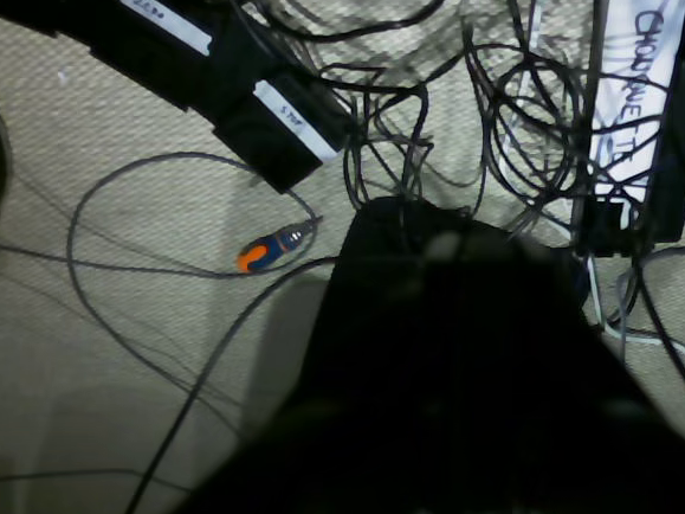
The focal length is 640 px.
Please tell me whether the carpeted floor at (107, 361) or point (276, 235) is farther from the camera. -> carpeted floor at (107, 361)
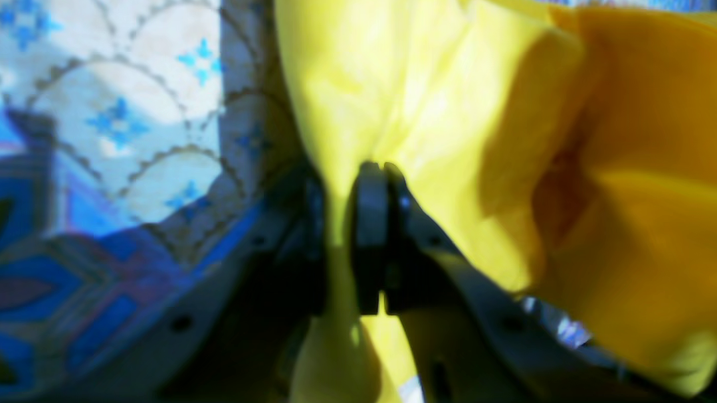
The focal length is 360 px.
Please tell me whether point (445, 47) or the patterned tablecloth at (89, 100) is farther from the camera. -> point (445, 47)
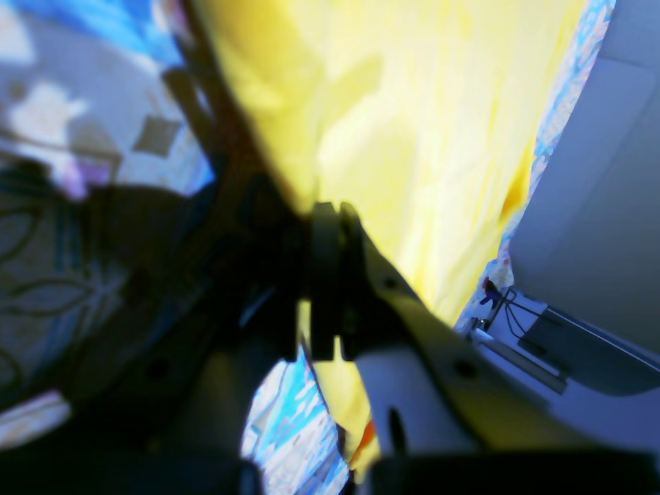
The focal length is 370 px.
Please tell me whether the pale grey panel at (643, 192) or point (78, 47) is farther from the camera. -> pale grey panel at (643, 192)
